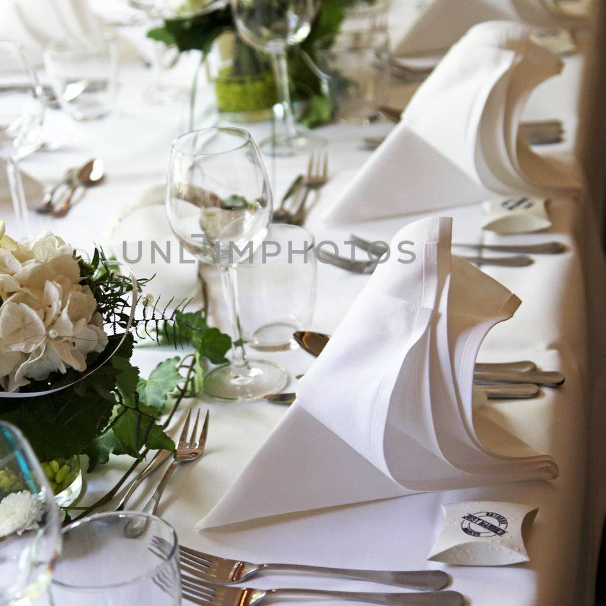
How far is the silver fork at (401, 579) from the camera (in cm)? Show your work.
Edges: (179, 562), (448, 586)
Actual size ≈ 21.6 cm
Size in pixels = √((448 − 179)² + (586 − 562)²) = 270 px
Focal length ≈ 1060 px
Depth = focal length × actual size ÷ size in pixels = 1060 × 21.6 ÷ 270 = 84.8 cm
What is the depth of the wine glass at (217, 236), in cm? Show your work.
Edges: (212, 126), (238, 401)
Actual size ≈ 27.4 cm
Size in pixels = √((238 − 212)² + (401 − 126)²) = 276 px
Depth = focal length × actual size ÷ size in pixels = 1060 × 27.4 ÷ 276 = 105.2 cm
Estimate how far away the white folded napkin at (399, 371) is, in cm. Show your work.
Edges: (199, 523), (556, 472)
Actual size ≈ 31.3 cm
Size in pixels = √((556 − 199)² + (523 − 472)²) = 361 px
Depth = focal length × actual size ÷ size in pixels = 1060 × 31.3 ÷ 361 = 91.9 cm
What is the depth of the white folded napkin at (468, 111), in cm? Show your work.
Edges: (325, 219), (579, 182)
Actual size ≈ 34.6 cm
Size in pixels = √((579 − 325)² + (219 − 182)²) = 257 px
Depth = focal length × actual size ÷ size in pixels = 1060 × 34.6 ÷ 257 = 142.7 cm
